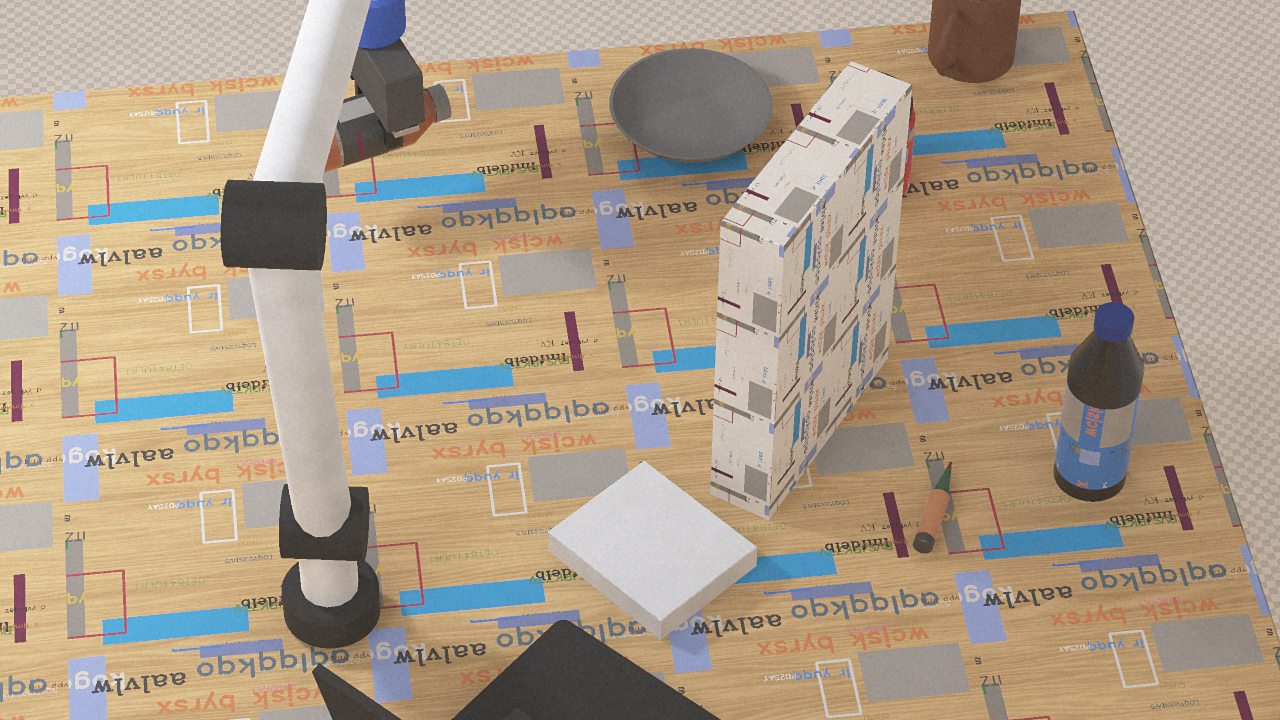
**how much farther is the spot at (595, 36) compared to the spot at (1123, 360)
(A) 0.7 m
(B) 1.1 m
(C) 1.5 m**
C

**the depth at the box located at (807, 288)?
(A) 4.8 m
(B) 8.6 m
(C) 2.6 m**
C

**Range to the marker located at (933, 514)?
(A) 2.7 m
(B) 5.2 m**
A

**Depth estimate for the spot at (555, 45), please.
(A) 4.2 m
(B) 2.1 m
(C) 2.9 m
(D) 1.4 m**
A

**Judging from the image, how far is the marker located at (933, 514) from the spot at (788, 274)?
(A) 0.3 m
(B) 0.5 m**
A

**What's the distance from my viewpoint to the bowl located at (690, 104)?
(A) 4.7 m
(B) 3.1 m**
B

